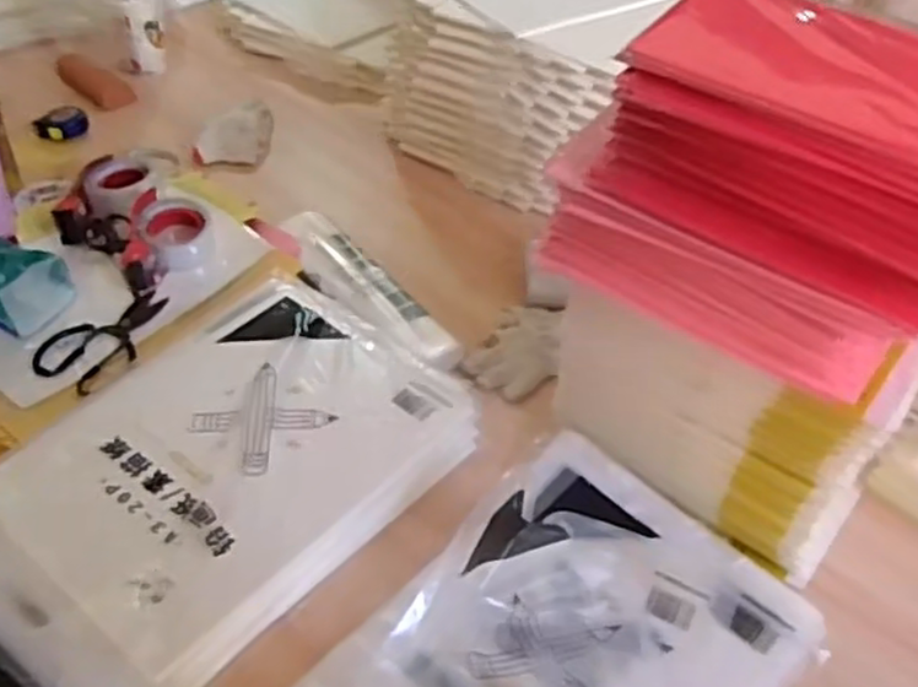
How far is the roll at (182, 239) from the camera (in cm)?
114.0
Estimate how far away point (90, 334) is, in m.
1.030
